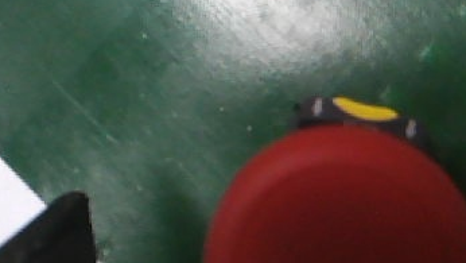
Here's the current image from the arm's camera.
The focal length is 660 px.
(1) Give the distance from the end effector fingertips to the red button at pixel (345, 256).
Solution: Estimated at 1.0 cm.
